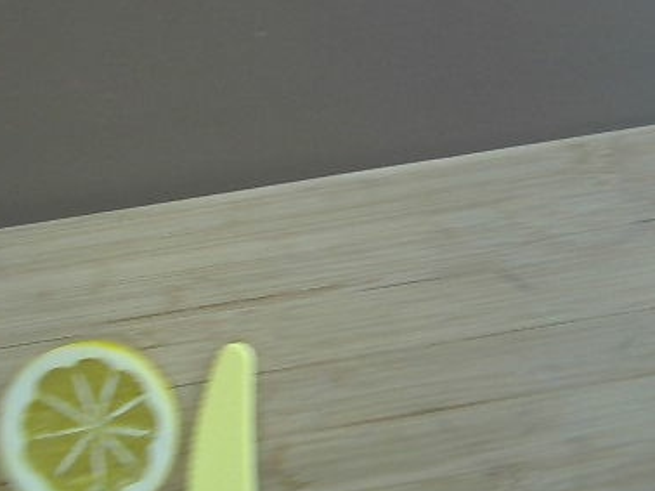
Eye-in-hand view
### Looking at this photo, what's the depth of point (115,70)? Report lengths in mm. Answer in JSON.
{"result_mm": 303}

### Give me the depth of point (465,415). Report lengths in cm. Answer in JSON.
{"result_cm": 28.4}

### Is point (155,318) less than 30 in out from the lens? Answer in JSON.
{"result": true}

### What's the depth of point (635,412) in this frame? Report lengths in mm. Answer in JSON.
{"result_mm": 287}

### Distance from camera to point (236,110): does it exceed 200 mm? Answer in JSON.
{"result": true}

